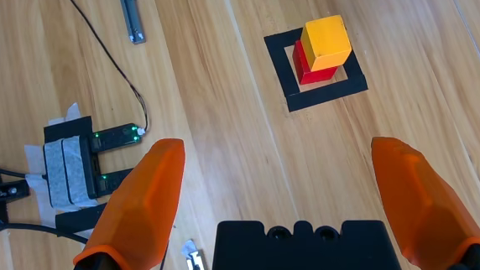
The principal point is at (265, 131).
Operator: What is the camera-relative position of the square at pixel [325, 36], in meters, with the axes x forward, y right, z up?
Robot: (0.330, 0.059, 0.095)
